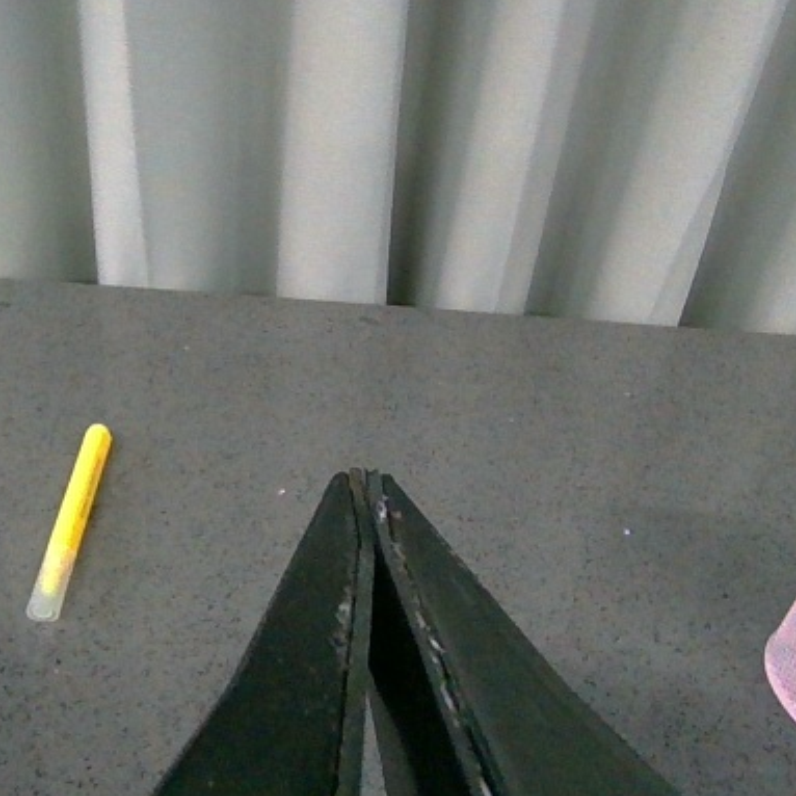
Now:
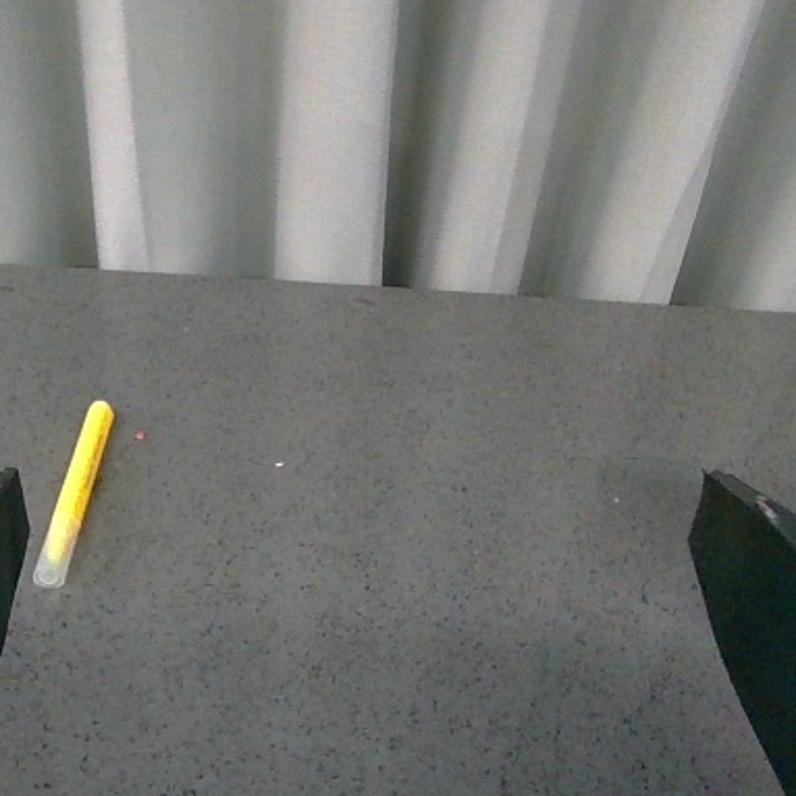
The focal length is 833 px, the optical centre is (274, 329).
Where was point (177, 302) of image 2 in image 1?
[178, 319]
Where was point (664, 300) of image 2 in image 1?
[673, 321]
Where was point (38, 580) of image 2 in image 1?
[32, 614]
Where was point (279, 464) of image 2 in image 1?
[281, 491]
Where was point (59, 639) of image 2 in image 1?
[52, 676]
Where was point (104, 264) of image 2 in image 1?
[104, 280]
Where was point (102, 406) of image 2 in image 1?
[100, 429]
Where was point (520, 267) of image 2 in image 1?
[527, 285]
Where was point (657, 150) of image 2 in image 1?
[669, 170]
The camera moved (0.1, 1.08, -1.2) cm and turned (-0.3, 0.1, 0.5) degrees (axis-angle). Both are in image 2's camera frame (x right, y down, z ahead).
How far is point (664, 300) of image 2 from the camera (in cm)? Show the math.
Same point in image 1: (673, 321)
Lens distortion: small
Corrected for the turn = (673, 321) rotated by (0.3, -0.1, -0.5) degrees = (671, 313)
Disparity in y = 313 - 300 = 13 px
Pixels from centre = 313 - 329 = -16 px
Depth = (focal length · move down - pixels from centre · move ahead) / disparity = (833 · 1.08 - (-16) · (-1.2)) / 13 = (899.64 - 19.2) / 13 = 880.44 / 13 = 67.7 cm
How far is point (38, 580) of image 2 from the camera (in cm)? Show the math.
Same point in image 1: (32, 614)
Lens distortion: small
Corrected for the turn = (32, 614) rotated by (0.3, -0.1, -0.5) degrees = (33, 611)
Disparity in y = 611 - 580 = 31 px
Pixels from centre = 611 - 329 = 282 px
Depth = (focal length · move down - pixels from centre · move ahead) / disparity = (833 · 1.08 - 282 · (-1.2)) / 31 = (899.64 - (-338.4)) / 31 = 1238.04 / 31 = 39.9 cm
